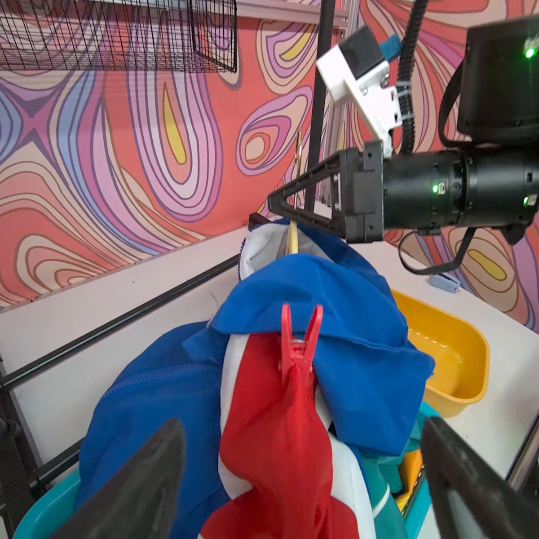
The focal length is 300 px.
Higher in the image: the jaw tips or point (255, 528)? The jaw tips
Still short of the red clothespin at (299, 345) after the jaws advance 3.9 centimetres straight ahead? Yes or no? Yes
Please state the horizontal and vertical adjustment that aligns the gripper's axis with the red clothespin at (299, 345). 0.2 centimetres to the left and 4.6 centimetres down
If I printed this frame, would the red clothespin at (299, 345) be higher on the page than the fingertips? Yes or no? Yes
